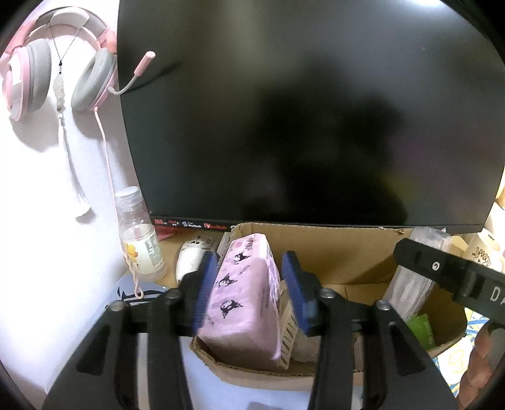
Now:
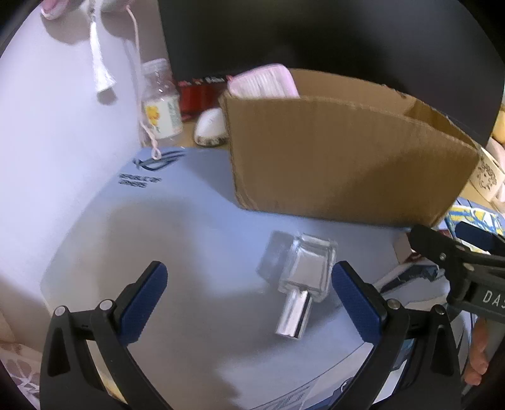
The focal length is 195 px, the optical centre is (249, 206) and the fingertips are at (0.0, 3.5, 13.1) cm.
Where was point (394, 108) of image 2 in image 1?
[388, 242]
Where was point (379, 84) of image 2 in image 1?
[375, 227]
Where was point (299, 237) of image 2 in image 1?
out of view
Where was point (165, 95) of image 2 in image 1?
[142, 233]
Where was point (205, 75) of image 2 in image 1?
[182, 217]
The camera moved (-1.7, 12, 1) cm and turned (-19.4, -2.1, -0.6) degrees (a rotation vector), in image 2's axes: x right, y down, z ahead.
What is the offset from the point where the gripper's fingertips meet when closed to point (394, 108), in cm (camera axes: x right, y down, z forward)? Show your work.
Match in image 1: (388, 242)
Lens distortion: too large to triangulate
Depth by eye ≈ 18.5 cm
Right of the camera ≈ 19.7 cm
Down from the camera ≈ -13.5 cm
From the fingertips = (right, down, depth) - fingertips = (19.7, -13.5, 18.5) - (0.0, 3.5, 13.1) = (19.7, -17.0, 5.4) cm
Between the fingers? no
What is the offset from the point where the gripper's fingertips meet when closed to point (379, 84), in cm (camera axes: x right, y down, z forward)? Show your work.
Match in image 1: (375, 227)
Lens distortion: too large to triangulate
Depth by eye ≈ 17.8 cm
Right of the camera ≈ 17.3 cm
Down from the camera ≈ -16.4 cm
From the fingertips = (right, down, depth) - fingertips = (17.3, -16.4, 17.8) - (0.0, 3.5, 13.1) = (17.3, -19.9, 4.7) cm
Between the fingers? no
